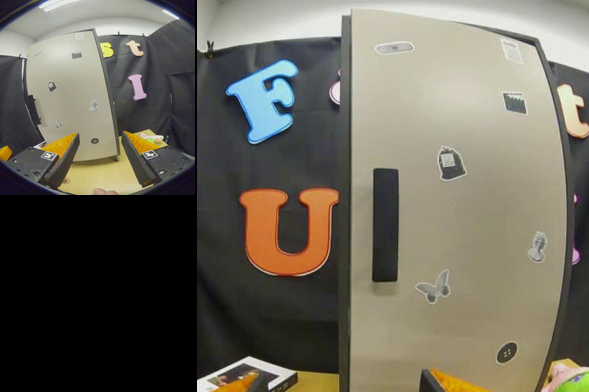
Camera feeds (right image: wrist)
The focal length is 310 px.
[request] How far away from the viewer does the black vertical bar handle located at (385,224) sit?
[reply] ~388 millimeters
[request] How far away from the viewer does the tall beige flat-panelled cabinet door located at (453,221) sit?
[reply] ~407 millimeters
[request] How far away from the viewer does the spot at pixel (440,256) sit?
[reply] ~397 millimeters
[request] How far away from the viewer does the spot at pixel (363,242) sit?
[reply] ~387 millimeters
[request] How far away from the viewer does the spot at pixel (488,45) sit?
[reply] ~467 millimeters
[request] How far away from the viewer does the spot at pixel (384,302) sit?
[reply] ~377 millimeters
